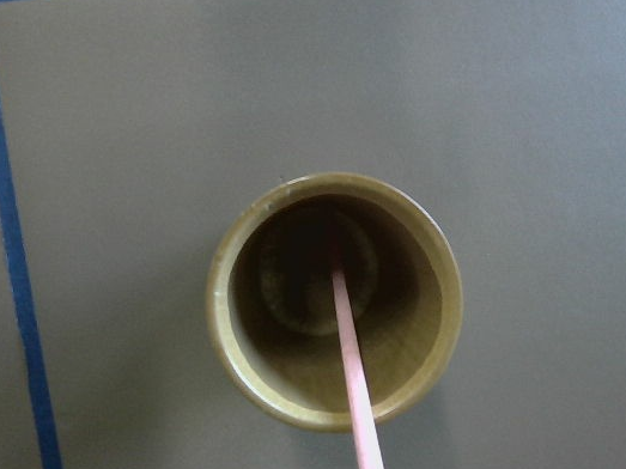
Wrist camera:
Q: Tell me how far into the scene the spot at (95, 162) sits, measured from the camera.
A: 11.9 inches.
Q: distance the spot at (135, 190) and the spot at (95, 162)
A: 1.0 inches.
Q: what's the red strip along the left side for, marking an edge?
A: the strip is blue, not red
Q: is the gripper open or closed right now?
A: can't tell, since the gripper's fingers aren't visible in the photo.
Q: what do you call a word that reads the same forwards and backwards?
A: it's called a palindrome.
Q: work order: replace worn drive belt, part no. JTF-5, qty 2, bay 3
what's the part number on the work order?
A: JTF-5
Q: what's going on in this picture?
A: a round tan cup sits on a gray surface, seen from above, with a thin pink stick poking into it and a blue strip along the left.
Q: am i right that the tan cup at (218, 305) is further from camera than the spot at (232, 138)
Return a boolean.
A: False
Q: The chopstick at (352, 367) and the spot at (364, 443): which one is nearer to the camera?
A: The spot at (364, 443).
